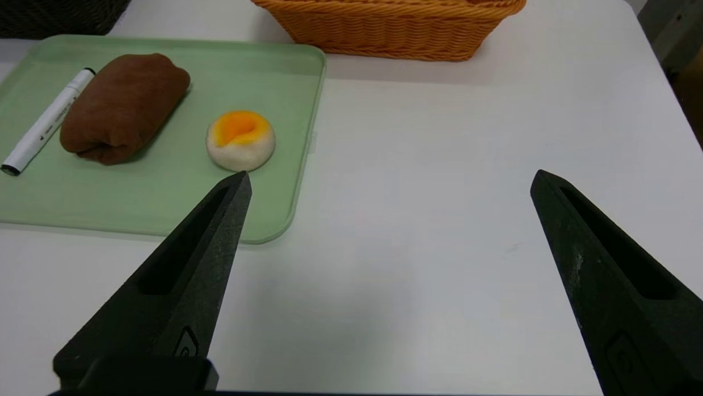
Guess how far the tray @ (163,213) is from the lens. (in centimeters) It's roughly 34.4 cm from the lens.
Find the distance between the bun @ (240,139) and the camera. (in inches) Around 13.5 in.
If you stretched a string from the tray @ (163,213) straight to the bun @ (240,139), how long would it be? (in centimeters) roughly 10.0 cm
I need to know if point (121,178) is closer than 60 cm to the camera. yep
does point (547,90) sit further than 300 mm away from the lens yep
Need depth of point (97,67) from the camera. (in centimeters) About 45.5 cm.
